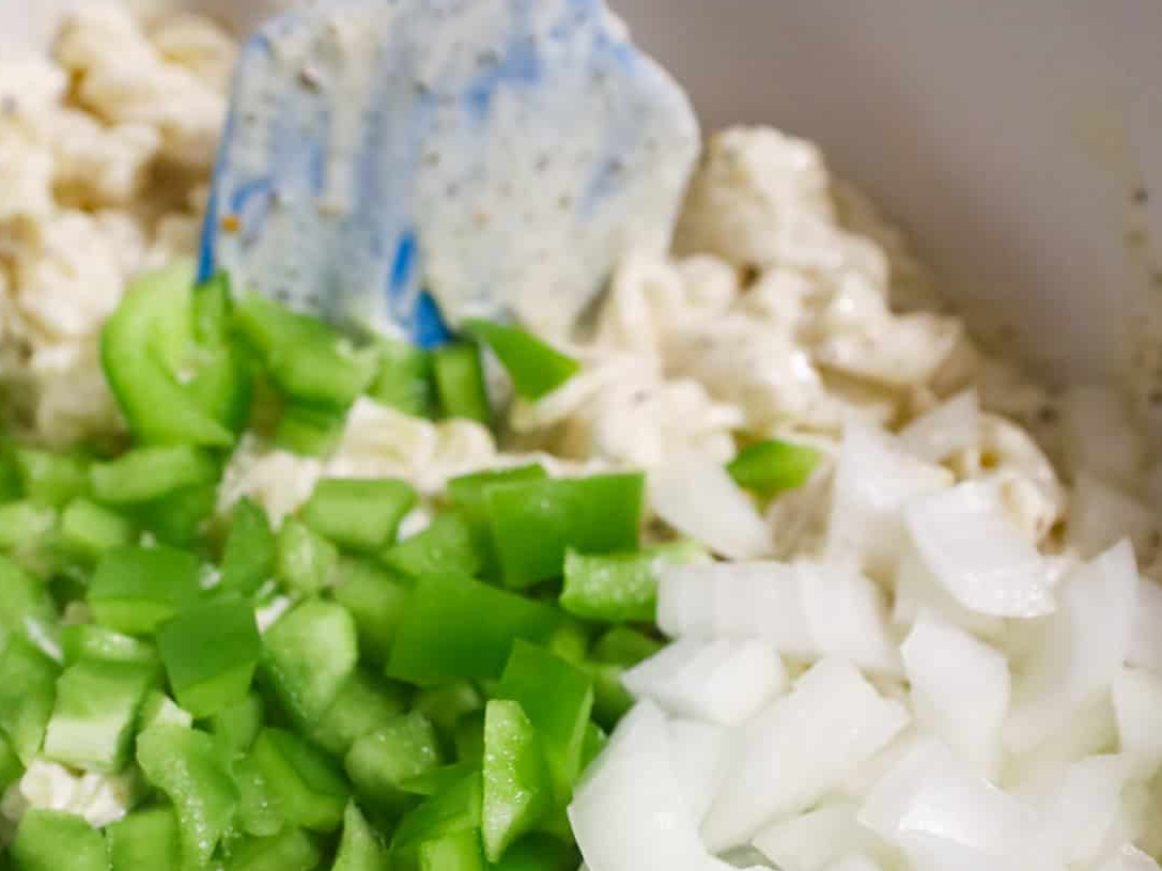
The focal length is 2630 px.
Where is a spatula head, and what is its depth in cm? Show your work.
Pixel: (449, 144)
Edge pixels: (213, 201), (677, 88)
Span in pixels = √((677 − 213)² + (201 − 88)²) = 478 px
True span ≈ 4.6 cm
Distance from the camera = focal length × true span / span in pixels = 2630 × 4.6 / 478 = 25.3 cm
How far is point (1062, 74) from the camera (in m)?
0.248
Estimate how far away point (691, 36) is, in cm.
27.2
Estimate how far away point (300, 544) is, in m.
0.228
